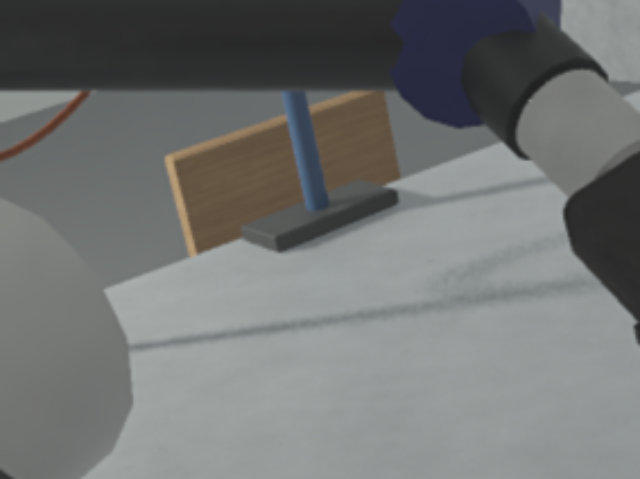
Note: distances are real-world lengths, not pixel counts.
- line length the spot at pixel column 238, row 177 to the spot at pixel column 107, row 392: 182.6 centimeters.
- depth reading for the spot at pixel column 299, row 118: 117.6 centimeters.
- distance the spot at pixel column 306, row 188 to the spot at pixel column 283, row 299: 15.9 centimeters.
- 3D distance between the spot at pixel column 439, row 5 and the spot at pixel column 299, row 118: 51.4 centimeters.
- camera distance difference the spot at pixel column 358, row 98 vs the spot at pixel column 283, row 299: 122.0 centimeters.
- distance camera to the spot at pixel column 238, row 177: 221.5 centimeters.
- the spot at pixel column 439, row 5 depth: 66.7 centimeters.
